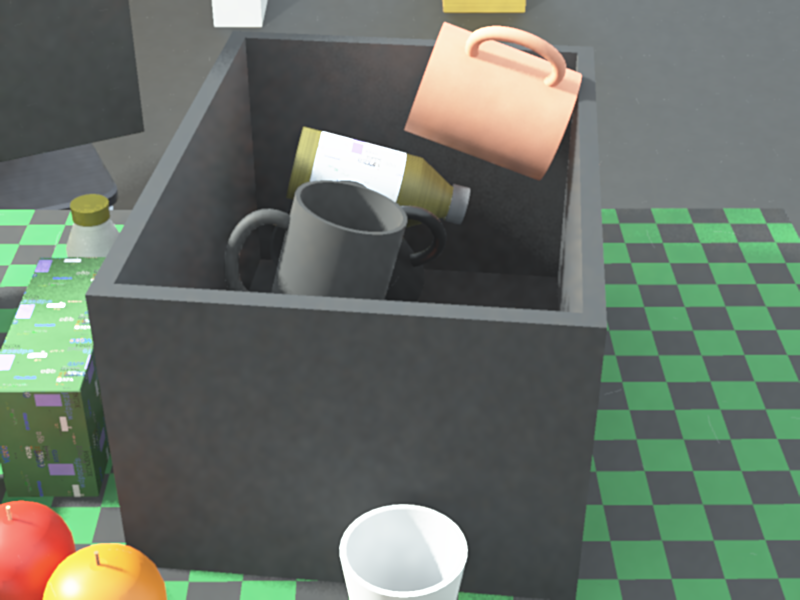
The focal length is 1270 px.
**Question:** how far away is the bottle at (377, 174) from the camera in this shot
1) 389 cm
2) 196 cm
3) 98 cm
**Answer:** 3)

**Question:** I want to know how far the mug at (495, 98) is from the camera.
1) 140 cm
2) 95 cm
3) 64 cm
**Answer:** 2)

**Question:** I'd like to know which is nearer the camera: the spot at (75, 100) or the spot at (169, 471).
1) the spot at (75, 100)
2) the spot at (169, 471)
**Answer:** 2)

